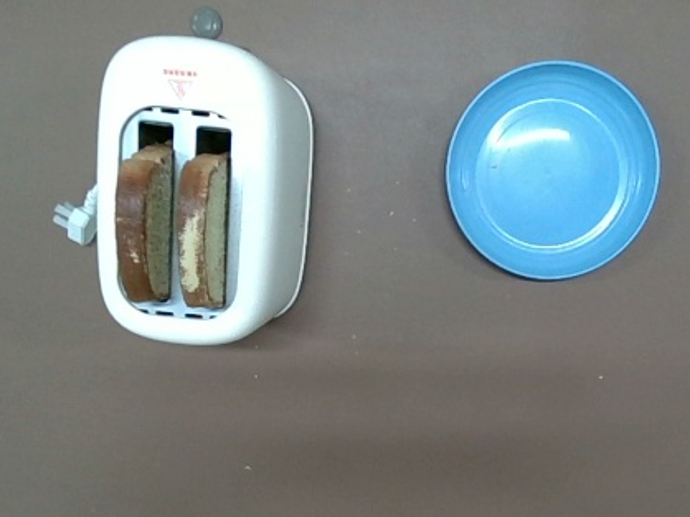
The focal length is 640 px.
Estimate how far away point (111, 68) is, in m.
0.45
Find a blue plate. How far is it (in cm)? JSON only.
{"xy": [552, 154], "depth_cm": 60.8}
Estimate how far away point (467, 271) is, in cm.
63.7
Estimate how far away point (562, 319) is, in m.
0.65
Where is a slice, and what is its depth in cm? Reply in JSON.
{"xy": [144, 174], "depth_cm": 41.4}
